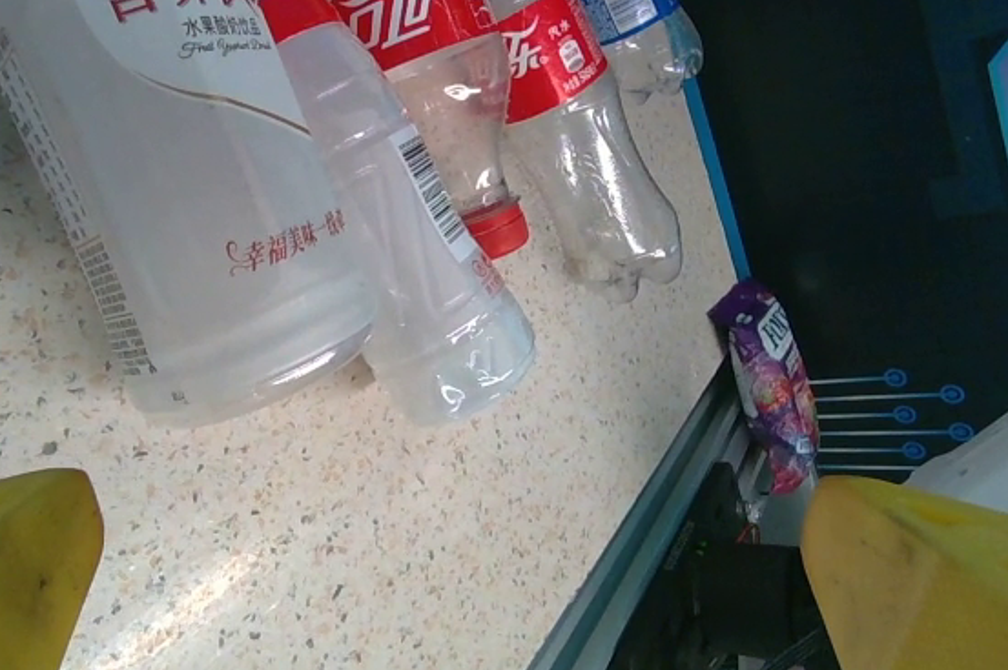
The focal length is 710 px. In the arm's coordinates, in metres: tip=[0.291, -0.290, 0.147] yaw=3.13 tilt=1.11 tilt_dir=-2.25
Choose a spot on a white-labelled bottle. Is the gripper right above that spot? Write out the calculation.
White-labelled bottle: at (166, 144)
Spot straight below the gripper: (35, 492)
Error right in the image: about -0.008 m, ignoring height (the point only appears right of the landing spot because of the viewpoint)
Error up in the image: about 0.073 m
Image right, in the arm's axes = (cos(yaw), sin(yaw)) = (cos(3.13), sin(3.13)) = (-1.000, 0.012)
Image up, in the arm's axes = (-sin(yaw), cos(yaw)) = (-0.012, -1.000)
Move = error right * image right + error up * image up = -0.008 * (-1.000, 0.012) + 0.073 * (-0.012, -1.000) = (0.007, -0.073) m
New position = tip + move = (0.291, -0.290) + (0.007, -0.073) = (0.298, -0.363) m
Distance to move = sqrt(0.007^2 + (-0.073)^2) = 0.073 m
Lined up (within 0.02 m)? 0.073 >= 0.02, so no
